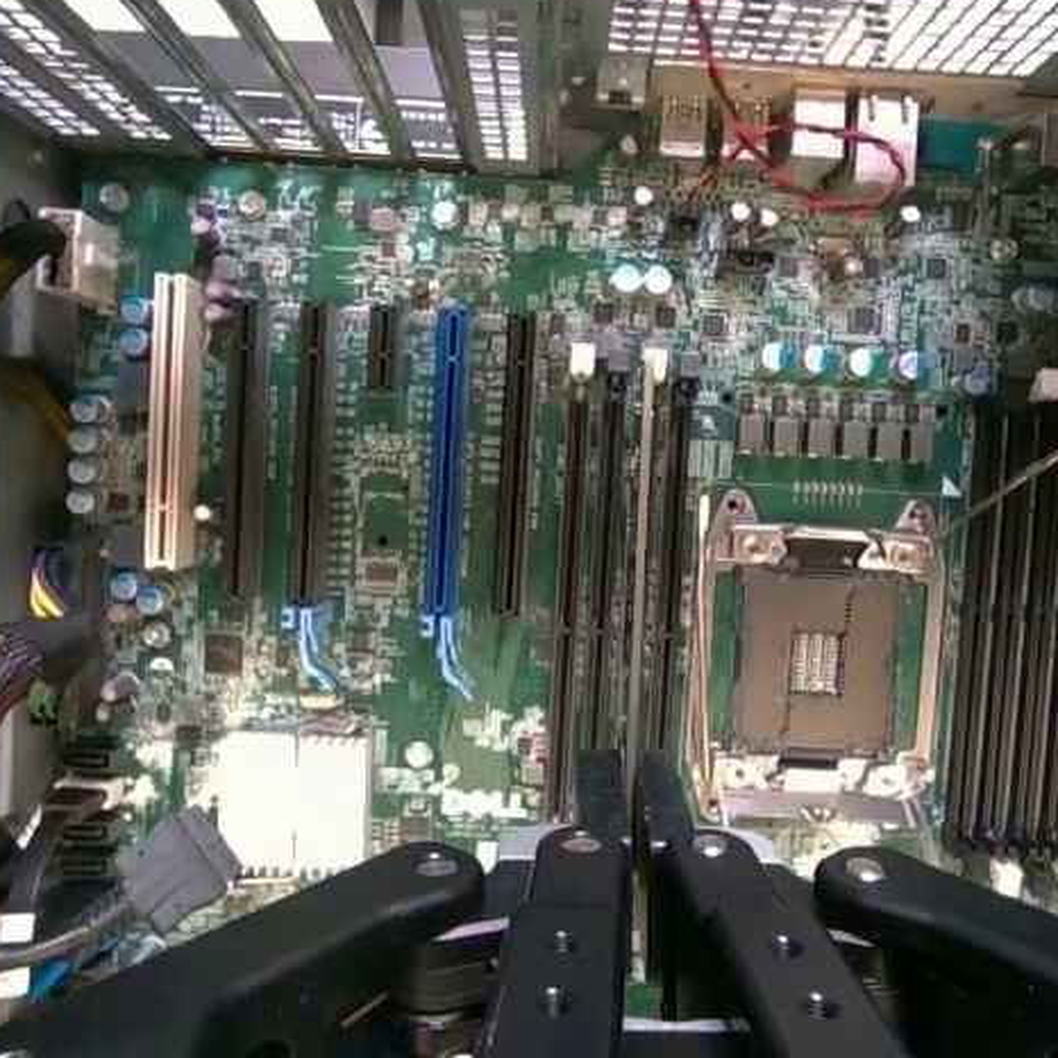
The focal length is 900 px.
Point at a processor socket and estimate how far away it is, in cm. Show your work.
Position in the image: (820, 652)
Edges: (810, 791), (823, 526)
Span in the image = sqrt((823 - 810)^2 + (791 - 526)^2) = 265 px
Actual span: about 8.2 cm
Distance = focal length * actual span / span in the image = 900 * 8.2 / 265 = 27.8 cm
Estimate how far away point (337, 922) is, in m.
0.090
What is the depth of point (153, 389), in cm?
25.3
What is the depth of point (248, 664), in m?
0.273
